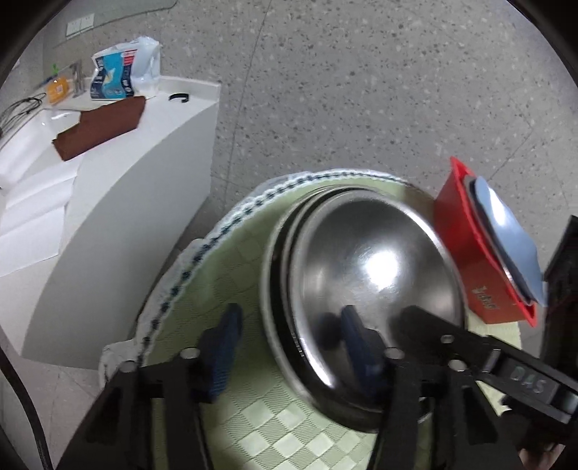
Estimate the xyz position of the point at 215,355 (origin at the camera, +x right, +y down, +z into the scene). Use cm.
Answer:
(-2.6, 3.6, 7.0)

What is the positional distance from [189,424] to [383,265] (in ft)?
0.456

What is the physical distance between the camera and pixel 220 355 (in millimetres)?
73

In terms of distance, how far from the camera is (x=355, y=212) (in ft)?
0.436

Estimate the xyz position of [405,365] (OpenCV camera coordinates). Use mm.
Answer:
(39, 38, 62)

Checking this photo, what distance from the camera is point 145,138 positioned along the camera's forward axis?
11.72 inches

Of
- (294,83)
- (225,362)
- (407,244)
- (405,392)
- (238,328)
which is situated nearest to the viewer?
(405,392)

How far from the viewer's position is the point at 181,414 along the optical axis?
44mm

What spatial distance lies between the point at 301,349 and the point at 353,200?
9.1 cm

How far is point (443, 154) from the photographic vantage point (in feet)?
1.058

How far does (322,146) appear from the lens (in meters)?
0.406

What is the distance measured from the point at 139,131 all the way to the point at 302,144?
0.329m

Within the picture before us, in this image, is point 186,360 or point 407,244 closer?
point 186,360

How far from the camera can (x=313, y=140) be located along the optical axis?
15.70 inches

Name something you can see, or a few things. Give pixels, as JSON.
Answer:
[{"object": "white counter", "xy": [119, 203]}]

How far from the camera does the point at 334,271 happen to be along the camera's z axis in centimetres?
12.8

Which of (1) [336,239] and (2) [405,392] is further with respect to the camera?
(1) [336,239]

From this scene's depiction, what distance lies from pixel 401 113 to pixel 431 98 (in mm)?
68
